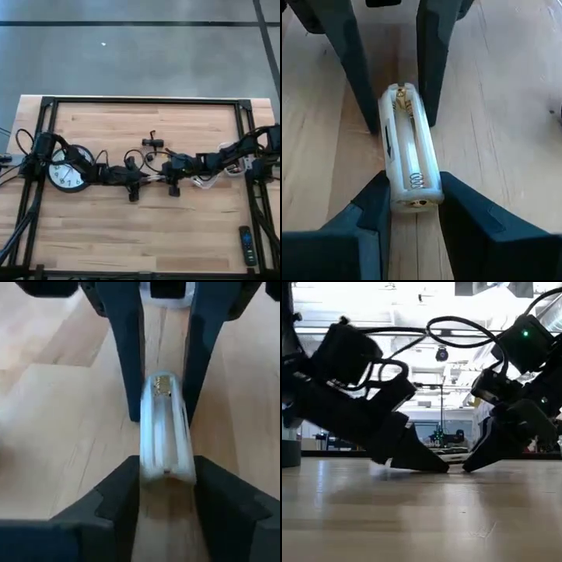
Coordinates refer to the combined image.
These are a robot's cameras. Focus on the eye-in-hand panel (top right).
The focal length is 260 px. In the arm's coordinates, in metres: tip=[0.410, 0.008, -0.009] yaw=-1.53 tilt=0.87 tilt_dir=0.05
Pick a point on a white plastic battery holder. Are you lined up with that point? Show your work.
White plastic battery holder: pixel (408, 148)
Where the gripper would land if lowered straight down: (420, 184)
Gap right in the image ≈ -0.006 m
Gap up in the image ≈ 0.009 m
Image right, in the arm's axes = (cos(yaw), sin(yaw)) = (cos(-1.53), sin(-1.53)) = (0.041, -0.999)
Image up, in the arm's axes = (-sin(yaw), cos(yaw)) = (0.999, 0.041)
Move = gap right × image right + gap up × image up = -0.006 × (0.041, -0.999) + 0.009 × (0.999, 0.041) = (0.009, 0.006) m
New position = tip + move = (0.410, 0.008) + (0.009, 0.006) = (0.419, 0.014) m
Length of the move = √(0.009² + 0.006²) = 0.011 m
Lined up (within 0.02 m)? 0.011 < 0.02, so yes
